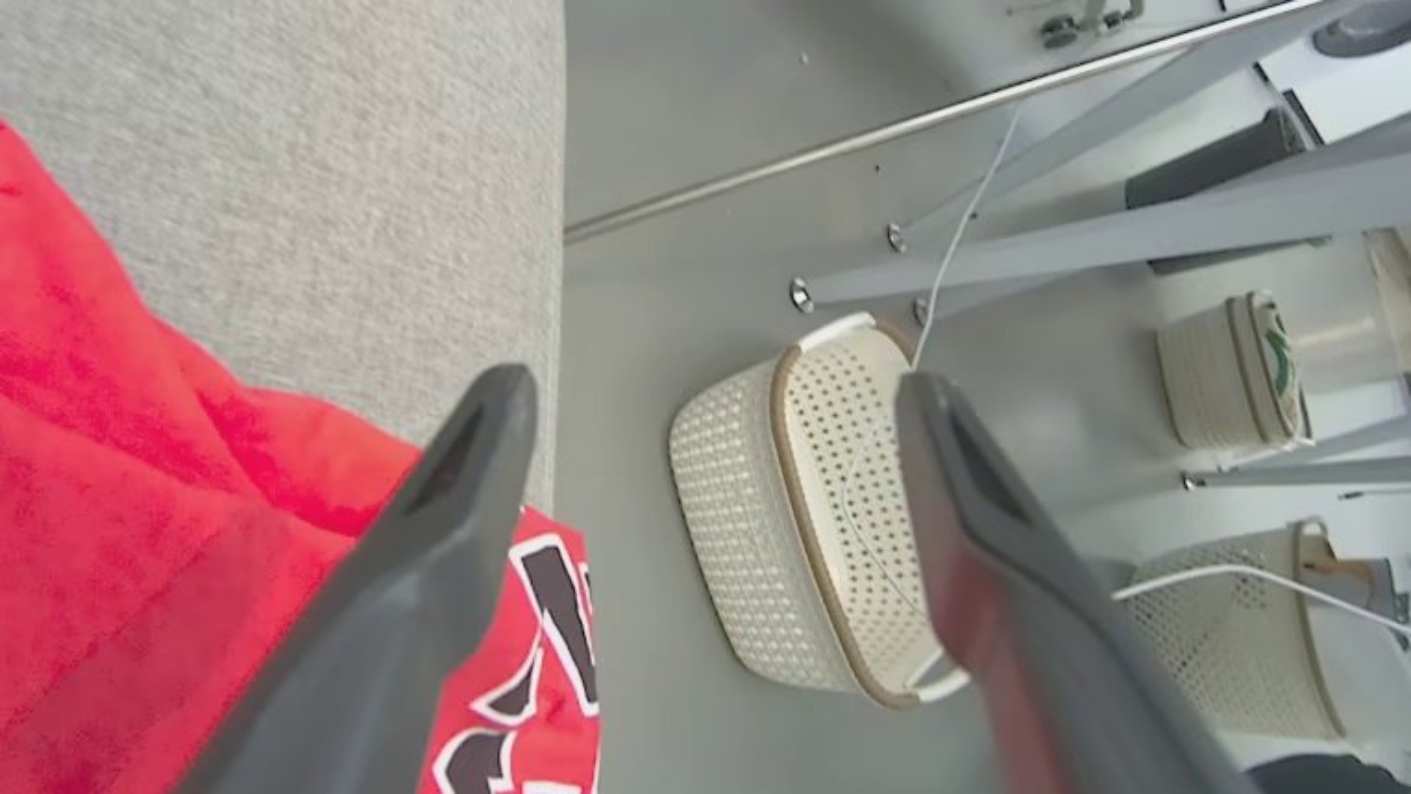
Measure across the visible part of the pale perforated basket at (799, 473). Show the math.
Real size ≈ 29.2 cm
Opposite edges: (779, 354), (836, 690)
Apparent size = √((836 - 779)² + (690 - 354)²) = 341 px
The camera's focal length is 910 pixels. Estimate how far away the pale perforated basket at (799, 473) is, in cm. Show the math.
Distance from the camera = focal length × real size / apparent size = 910 × 29.2 / 341 = 77.9 cm
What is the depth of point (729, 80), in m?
1.053
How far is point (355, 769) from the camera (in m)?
0.065
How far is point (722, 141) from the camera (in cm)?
101.6
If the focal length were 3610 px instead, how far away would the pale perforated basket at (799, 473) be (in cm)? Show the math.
Distance from the camera = focal length × real size / apparent size = 3610 × 29.2 / 341 = 309.1 cm
